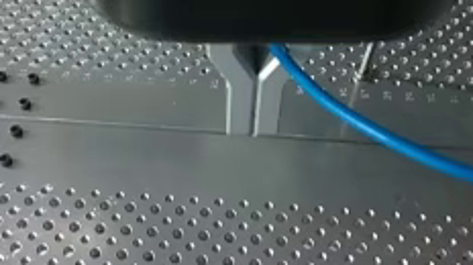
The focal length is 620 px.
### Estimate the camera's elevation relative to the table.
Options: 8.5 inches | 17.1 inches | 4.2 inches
17.1 inches

